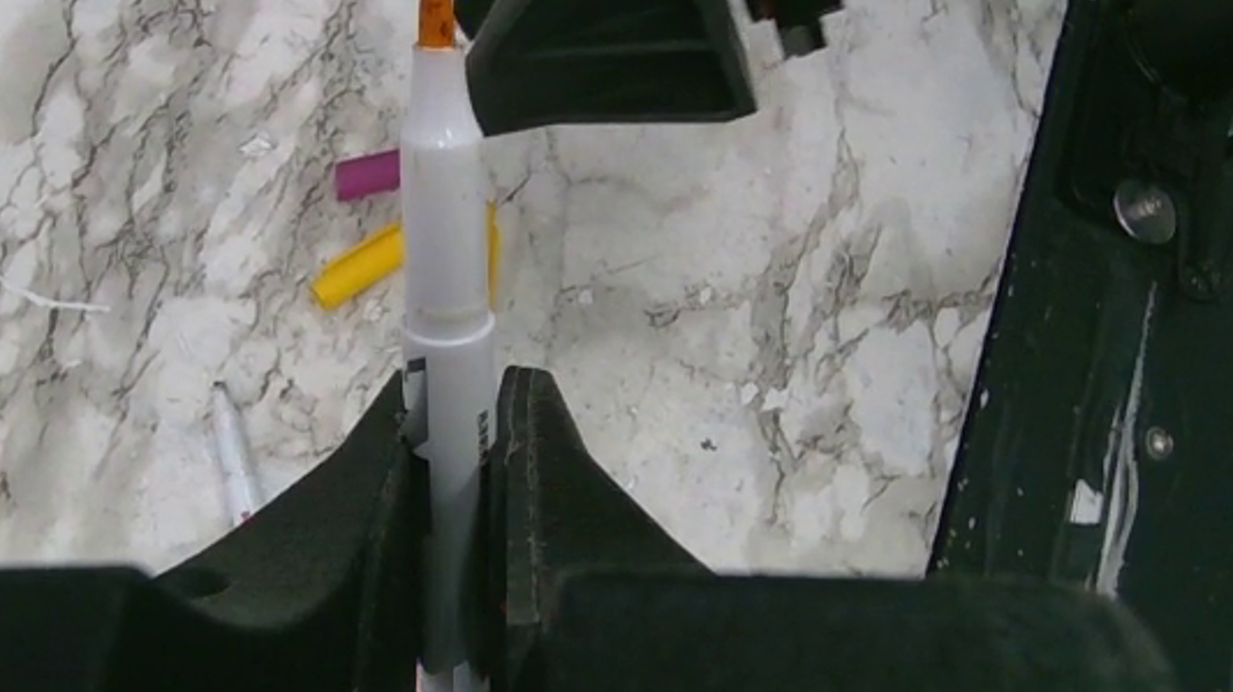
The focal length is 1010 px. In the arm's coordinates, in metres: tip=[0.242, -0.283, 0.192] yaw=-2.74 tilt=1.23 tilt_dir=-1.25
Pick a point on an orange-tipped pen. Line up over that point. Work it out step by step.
Orange-tipped pen: pixel (447, 232)
Where the gripper would land: (358, 517)
Offset right in the picture: about -0.013 m (as if seen from straight overhead; perspective puts the point's pixel right of the landing spot)
Offset up in the picture: about 0.002 m
Picture right, in the arm's axes = (cos(yaw), sin(yaw)) = (cos(-2.74), sin(-2.74)) = (-0.920, -0.391)
Picture up, in the arm's axes = (-sin(yaw), cos(yaw)) = (0.391, -0.920)
Move = offset right * picture right + offset up * picture up = -0.013 * (-0.920, -0.391) + 0.002 * (0.391, -0.920) = (0.013, 0.003) m
Goal = tip + move = (0.242, -0.283) + (0.013, 0.003) = (0.255, -0.280) m
Length of the move = sqrt(0.013^2 + 0.003^2) = 0.013 m
Lined up already (within 0.02 m)? 0.013 < 0.02, so yes
